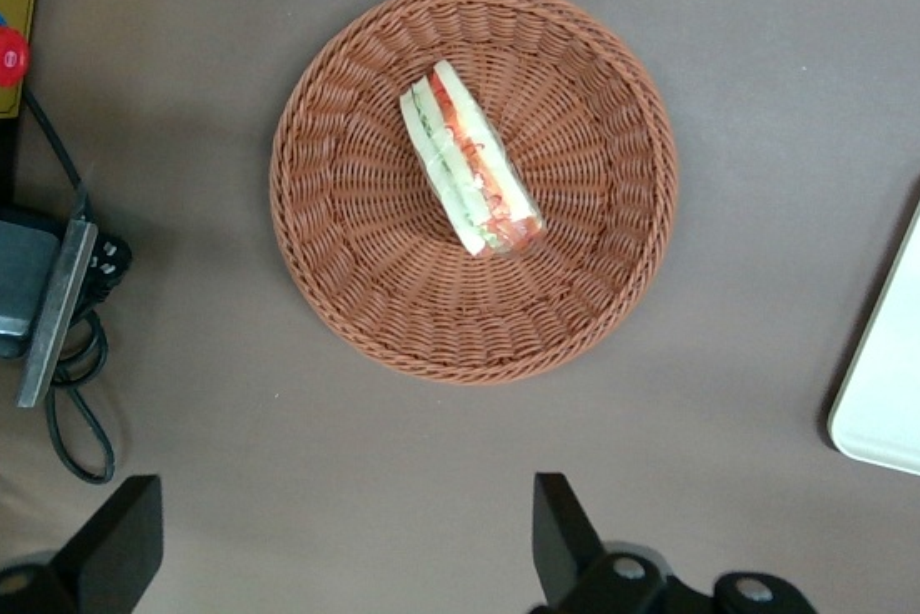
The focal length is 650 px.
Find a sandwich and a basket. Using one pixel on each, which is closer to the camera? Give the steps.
Sandwich: pixel (469, 159), depth: about 45.3 cm
Basket: pixel (350, 249), depth: about 52.0 cm
Depths: 45.3 < 52.0
Closer to the camera: sandwich
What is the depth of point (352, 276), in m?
0.517
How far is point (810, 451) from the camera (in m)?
0.560
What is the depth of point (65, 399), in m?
0.568
